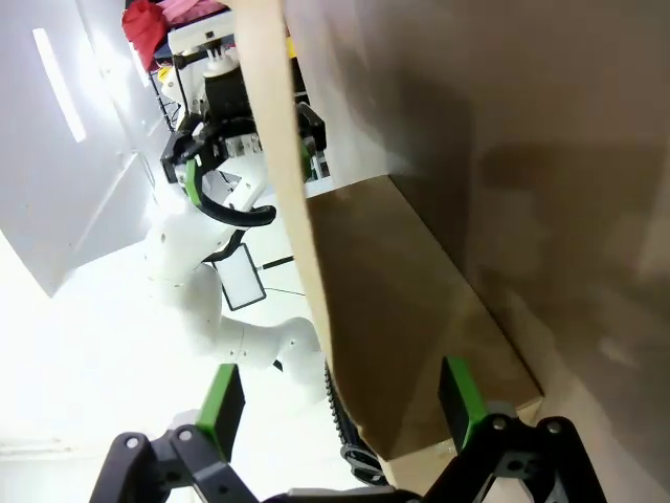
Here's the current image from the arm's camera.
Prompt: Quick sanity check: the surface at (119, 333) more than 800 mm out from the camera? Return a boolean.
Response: true

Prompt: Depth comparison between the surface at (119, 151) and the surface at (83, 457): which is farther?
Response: surface at (119, 151)

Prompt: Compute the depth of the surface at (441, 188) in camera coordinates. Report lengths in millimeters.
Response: 225

